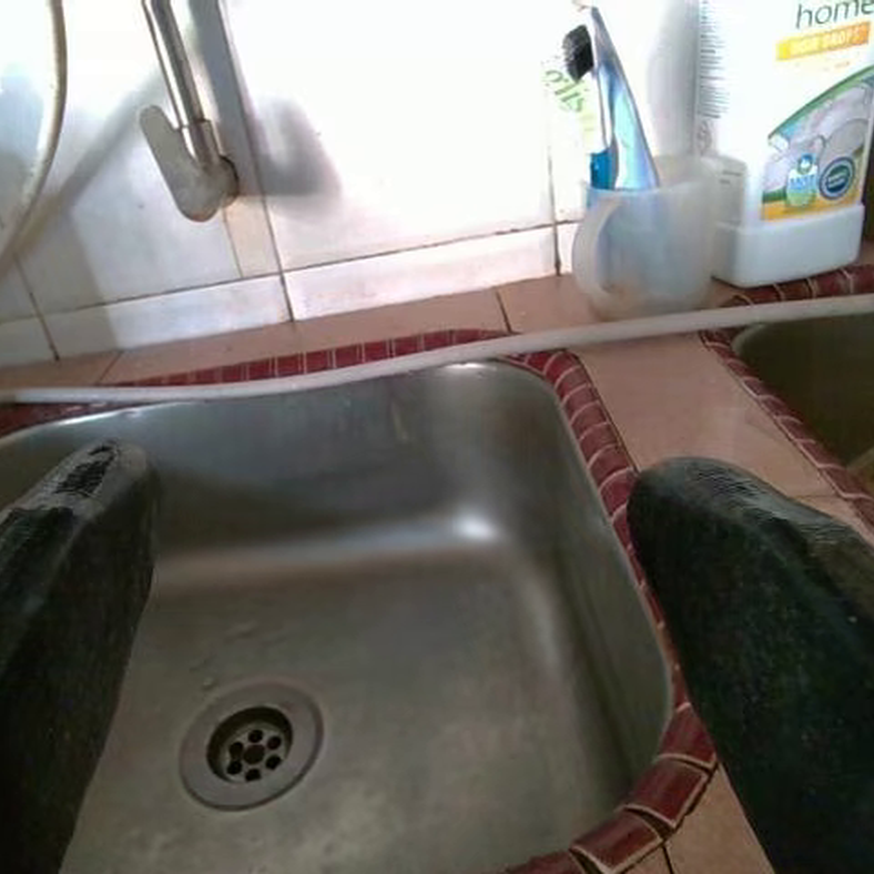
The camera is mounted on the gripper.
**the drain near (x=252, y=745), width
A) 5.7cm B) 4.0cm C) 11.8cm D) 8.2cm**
D)

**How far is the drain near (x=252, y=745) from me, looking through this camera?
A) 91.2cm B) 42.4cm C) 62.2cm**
B)

